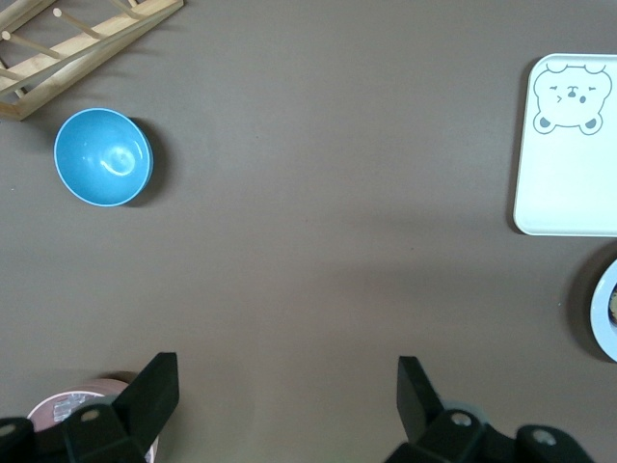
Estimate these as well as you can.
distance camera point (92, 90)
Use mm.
The depth is 551 millimetres.
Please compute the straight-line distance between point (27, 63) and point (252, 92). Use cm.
It comes to 29.1 centimetres.
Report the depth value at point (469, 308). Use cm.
I'd say 60.9 centimetres.
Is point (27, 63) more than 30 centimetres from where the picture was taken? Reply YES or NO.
YES.
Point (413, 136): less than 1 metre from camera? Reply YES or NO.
YES.
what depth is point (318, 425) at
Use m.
Looks like 0.642 metres.
